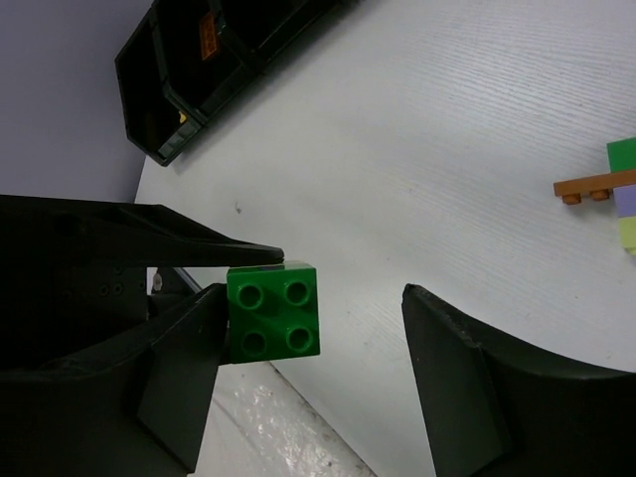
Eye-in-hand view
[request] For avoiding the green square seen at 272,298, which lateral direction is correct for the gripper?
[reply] right
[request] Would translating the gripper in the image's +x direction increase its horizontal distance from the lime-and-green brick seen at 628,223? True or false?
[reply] false
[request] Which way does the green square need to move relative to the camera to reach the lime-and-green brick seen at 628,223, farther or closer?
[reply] farther
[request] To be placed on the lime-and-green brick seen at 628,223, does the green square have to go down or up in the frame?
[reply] up
